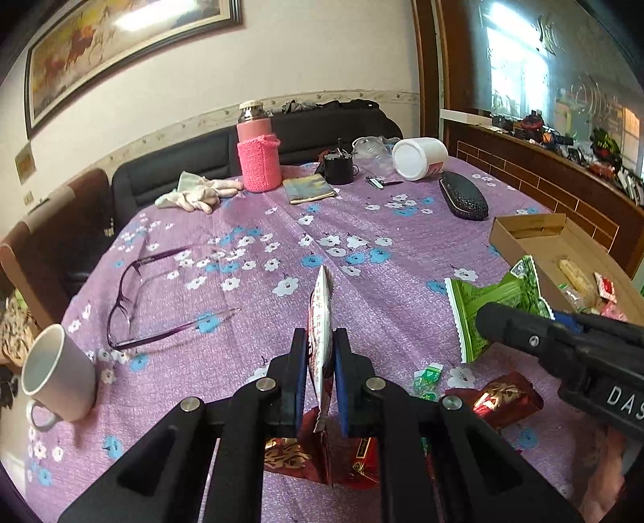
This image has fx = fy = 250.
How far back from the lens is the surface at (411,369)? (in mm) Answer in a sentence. The surface at (411,369) lies at roughly 165mm from the camera.
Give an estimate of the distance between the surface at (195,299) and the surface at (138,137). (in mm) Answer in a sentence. The Euclidean distance from the surface at (195,299) to the surface at (138,137) measures 1658mm.
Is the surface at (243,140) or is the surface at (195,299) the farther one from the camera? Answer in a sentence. Ranking the surface at (243,140) and the surface at (195,299) by depth, the farther comes out as the surface at (243,140).
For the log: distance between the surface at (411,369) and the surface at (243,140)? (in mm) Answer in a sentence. The surface at (411,369) and the surface at (243,140) are 464mm apart.
